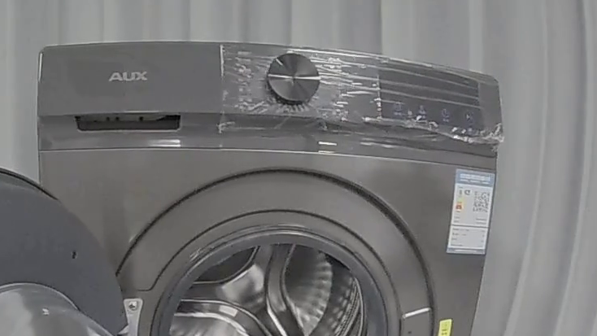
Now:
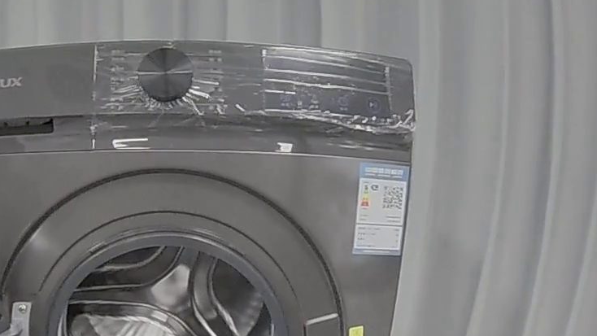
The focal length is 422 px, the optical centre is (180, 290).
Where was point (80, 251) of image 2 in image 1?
[200, 246]
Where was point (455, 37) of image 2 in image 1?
[497, 47]
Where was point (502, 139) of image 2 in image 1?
[540, 145]
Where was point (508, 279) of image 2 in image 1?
[543, 276]
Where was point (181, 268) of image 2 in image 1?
[254, 266]
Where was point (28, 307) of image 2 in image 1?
[138, 303]
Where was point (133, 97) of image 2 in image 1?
[261, 98]
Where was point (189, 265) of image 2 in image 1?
[262, 264]
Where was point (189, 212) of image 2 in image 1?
[305, 211]
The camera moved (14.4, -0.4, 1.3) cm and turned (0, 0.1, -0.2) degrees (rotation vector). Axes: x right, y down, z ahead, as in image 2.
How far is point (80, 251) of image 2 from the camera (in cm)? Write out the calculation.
In image 1: (200, 246)
Lens distortion: small
Corrected for the turn = (200, 246) rotated by (0, -0.1, 0.2) degrees = (199, 246)
Shift in x = 199 - 80 = 119 px
Pixels from centre = 199 - 180 = 19 px
Depth = (focal length × move right - pixels from centre × move ahead) / shift = (422 × 14.4 - 19 × 1.3) / 119 = (6076.8 - 24.7) / 119 = 6052.1 / 119 = 50.9 cm
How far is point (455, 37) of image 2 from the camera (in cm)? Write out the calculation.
In image 1: (497, 47)
Lens distortion: too large to triangulate
Estimated depth ≈ 80.1 cm
